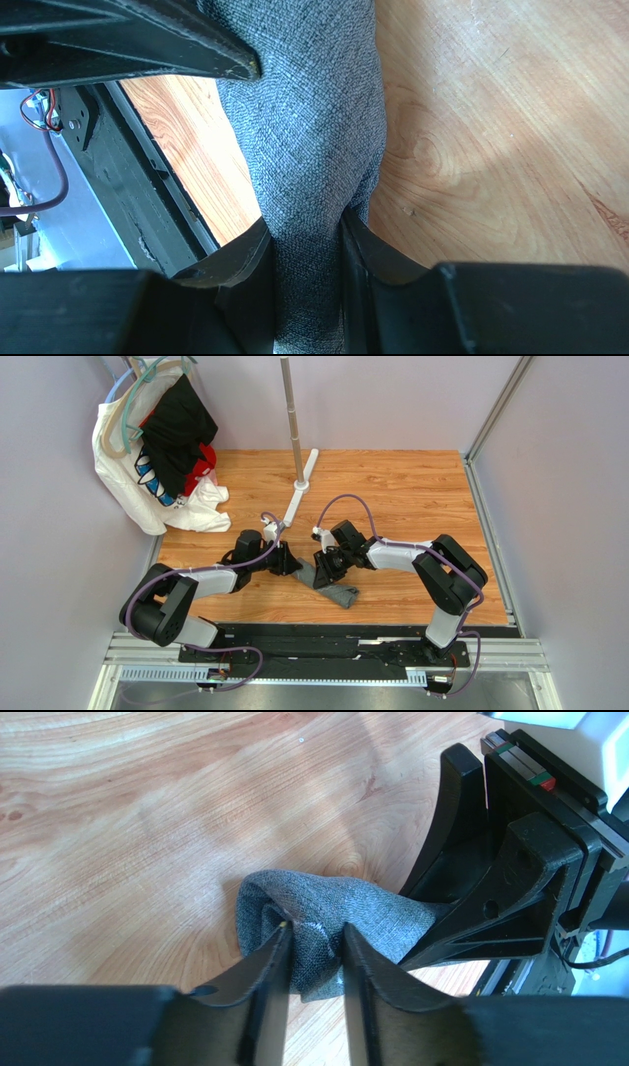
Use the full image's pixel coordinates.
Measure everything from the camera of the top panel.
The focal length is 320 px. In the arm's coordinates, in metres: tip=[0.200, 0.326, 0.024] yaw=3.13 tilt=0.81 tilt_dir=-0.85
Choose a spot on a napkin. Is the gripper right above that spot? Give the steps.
Napkin: pixel (317, 111)
Going straight down, the gripper lands at: (324, 203)
Offset right in the image ≈ 0.027 m, ignoring height (the point only appears left of the landing spot because of the viewpoint)
Offset up in the image ≈ 0.051 m
Image right, in the arm's axes = (cos(yaw), sin(yaw)) = (cos(3.13), sin(3.13)) = (-1.000, 0.012)
Image up, in the arm's axes = (-sin(yaw), cos(yaw)) = (-0.012, -1.000)
Move = offset right × image right + offset up × image up = 0.027 × (-1.000, 0.012) + 0.051 × (-0.012, -1.000) = (-0.028, -0.051) m
Goal = tip + move = (0.200, 0.326) + (-0.028, -0.051) = (0.172, 0.275) m
Length of the move = √((-0.028)² + (-0.051)²) = 0.058 m
Lined up (within 0.02 m)? 0.058 ≥ 0.02, so no
